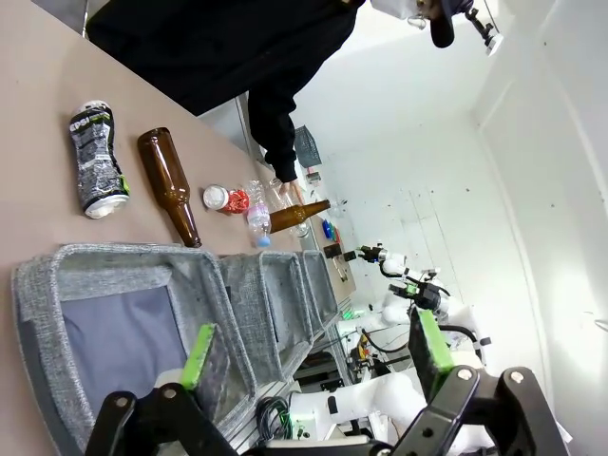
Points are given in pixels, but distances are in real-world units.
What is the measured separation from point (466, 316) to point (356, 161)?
283.8 centimetres

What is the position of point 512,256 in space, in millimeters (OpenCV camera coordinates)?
(2254, 247, 3269)

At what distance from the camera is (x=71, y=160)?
0.336 meters

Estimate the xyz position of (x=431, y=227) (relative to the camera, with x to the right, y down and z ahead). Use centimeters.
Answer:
(134.5, -6.1, 348.3)

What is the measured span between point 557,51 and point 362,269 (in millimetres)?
2824

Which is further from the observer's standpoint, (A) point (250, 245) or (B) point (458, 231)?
(B) point (458, 231)

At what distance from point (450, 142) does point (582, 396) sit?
3078 millimetres

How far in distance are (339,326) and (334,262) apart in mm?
450

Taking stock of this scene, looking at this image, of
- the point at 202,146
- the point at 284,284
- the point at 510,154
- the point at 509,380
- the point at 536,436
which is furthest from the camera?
the point at 510,154

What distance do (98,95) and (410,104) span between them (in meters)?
3.032

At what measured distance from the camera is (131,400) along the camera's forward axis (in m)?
0.089

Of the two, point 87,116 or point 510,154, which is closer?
point 87,116

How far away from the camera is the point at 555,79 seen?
5.438ft

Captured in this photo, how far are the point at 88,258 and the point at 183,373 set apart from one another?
0.857 ft

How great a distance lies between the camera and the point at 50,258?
210mm

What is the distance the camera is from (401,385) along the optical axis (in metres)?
0.904

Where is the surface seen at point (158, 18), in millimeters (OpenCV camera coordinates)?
(-283, -415, 533)

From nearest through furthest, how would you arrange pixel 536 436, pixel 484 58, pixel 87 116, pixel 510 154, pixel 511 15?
1. pixel 536 436
2. pixel 87 116
3. pixel 511 15
4. pixel 484 58
5. pixel 510 154

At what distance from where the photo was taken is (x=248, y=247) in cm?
79.5

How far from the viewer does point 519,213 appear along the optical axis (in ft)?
10.033

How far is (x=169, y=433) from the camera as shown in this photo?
88 millimetres

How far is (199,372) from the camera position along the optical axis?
109 millimetres

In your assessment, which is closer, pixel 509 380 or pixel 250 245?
pixel 509 380
